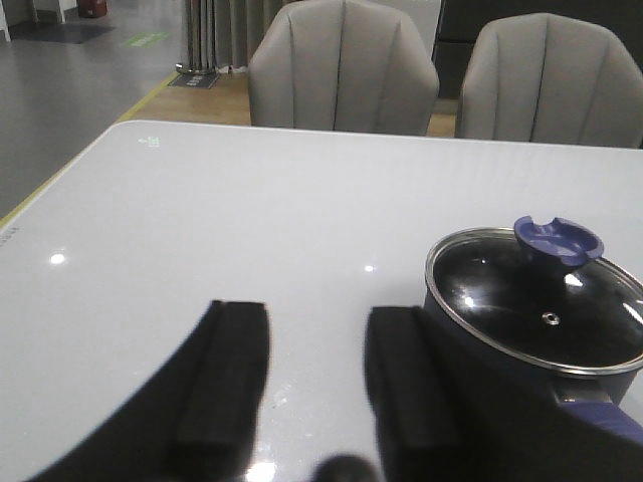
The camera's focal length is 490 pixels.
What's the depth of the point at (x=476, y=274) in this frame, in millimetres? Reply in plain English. The camera sees the point at (x=476, y=274) at a depth of 388 millimetres.
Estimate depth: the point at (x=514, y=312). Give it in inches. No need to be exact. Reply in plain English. The point at (x=514, y=312) is at a depth of 14 inches.
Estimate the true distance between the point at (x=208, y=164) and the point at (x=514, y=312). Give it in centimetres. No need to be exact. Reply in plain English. The straight-line distance between the point at (x=208, y=164) and the point at (x=514, y=312) is 52 centimetres.
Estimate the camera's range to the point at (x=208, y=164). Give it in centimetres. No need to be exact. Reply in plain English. From where the picture was taken, the point at (x=208, y=164) is about 74 centimetres away.
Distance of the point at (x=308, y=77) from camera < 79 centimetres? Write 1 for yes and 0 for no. 0
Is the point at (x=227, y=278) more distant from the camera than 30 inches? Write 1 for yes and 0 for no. 0
